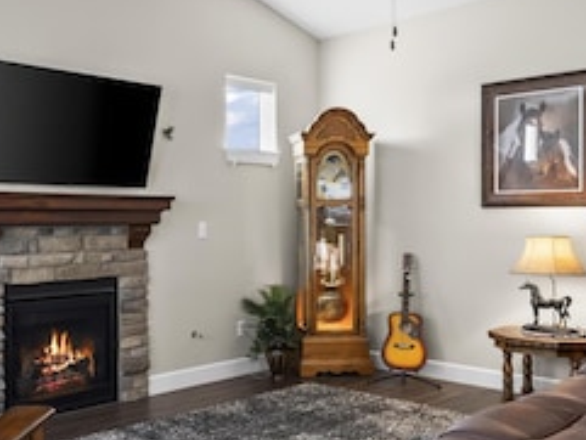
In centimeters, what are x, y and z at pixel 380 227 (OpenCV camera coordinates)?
(65, 6, 605)

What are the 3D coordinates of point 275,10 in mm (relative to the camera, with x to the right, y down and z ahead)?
(-168, -1680, 6034)

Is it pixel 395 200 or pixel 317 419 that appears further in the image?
pixel 395 200

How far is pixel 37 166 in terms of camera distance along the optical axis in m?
4.23

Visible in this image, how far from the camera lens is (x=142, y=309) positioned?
4910 millimetres

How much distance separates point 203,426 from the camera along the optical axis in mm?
4185

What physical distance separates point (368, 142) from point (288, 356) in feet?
5.62

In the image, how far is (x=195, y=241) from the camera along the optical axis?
17.5 feet

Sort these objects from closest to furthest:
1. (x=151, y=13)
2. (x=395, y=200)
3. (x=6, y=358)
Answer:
(x=6, y=358), (x=151, y=13), (x=395, y=200)

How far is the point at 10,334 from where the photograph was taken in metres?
4.20

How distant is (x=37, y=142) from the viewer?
4.21m

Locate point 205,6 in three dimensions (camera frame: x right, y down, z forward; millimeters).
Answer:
(-665, -1573, 5438)

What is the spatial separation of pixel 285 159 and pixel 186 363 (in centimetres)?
189

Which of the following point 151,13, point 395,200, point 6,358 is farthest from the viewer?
point 395,200

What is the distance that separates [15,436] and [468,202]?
14.1 feet

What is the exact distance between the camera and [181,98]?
5.24m

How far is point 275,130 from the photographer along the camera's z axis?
608 cm

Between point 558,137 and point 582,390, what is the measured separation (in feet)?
8.01

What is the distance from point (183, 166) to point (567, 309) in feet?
8.75

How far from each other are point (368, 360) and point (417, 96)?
203cm

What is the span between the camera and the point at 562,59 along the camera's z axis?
5210mm

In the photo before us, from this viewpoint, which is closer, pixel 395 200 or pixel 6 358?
pixel 6 358
